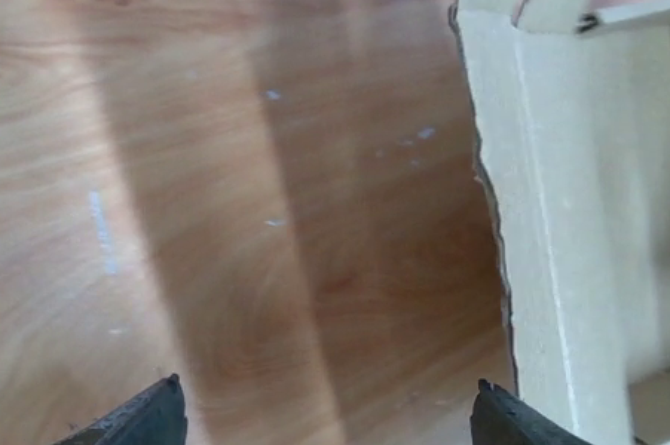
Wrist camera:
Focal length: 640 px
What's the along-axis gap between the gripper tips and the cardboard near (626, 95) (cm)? 15.6
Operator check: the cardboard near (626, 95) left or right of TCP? right
